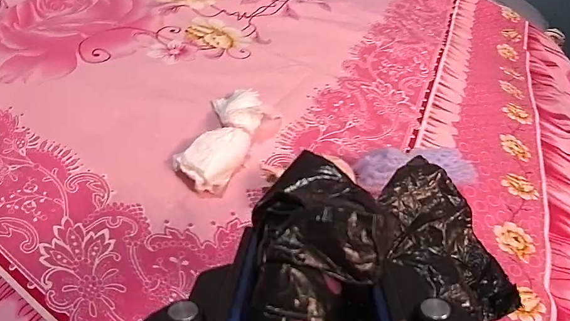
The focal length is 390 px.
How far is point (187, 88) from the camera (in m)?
0.425
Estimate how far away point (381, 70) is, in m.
0.546
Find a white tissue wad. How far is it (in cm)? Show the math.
Pixel: (217, 153)
Edge pixels: (198, 137), (234, 173)
Size in pixels = √((234 − 198)² + (173 − 137)²) = 51 px
Actual size ≈ 4.5 cm
Distance from the camera = focal length × actual size / size in pixels = 390 × 4.5 / 51 = 34.4 cm
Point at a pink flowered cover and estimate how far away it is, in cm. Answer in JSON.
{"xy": [11, 196], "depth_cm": 25.4}
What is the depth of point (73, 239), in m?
0.249
